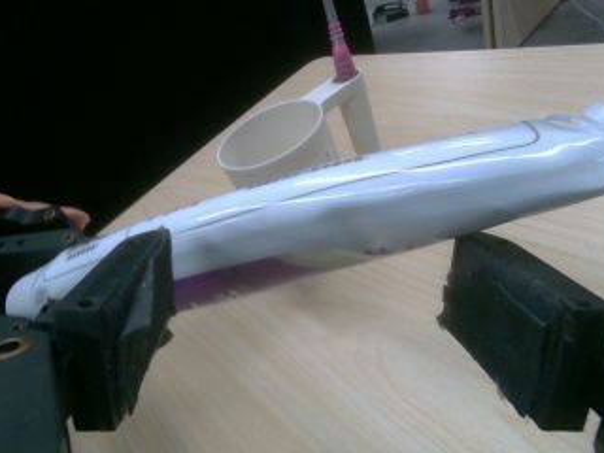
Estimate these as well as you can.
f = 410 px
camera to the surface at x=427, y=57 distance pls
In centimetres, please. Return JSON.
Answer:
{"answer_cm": 48.0}
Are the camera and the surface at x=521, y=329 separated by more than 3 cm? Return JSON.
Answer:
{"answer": true}
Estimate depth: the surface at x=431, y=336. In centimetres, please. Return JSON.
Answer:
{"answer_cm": 23.2}
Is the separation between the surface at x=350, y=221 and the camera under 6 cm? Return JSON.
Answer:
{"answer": false}
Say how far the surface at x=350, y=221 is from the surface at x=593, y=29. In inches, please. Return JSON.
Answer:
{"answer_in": 78.1}
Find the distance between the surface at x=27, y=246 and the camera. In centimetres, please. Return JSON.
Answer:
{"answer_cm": 15.6}
